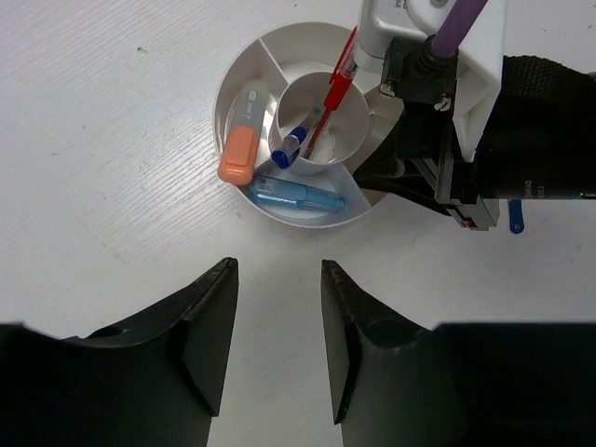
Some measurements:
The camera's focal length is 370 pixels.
Q: Would moving the gripper 6 cm in its pointing direction leave it still before the blue pen at (267,190)?
A: yes
Q: Distance of the red pen at (333,97) from the lens, in cm? Just the number.
A: 22.0
Q: How far does the red pen at (333,97) sit to either side of the jaws, in cm?
A: right 3.0
Q: is the gripper right of the blue pen at (267,190)
A: yes
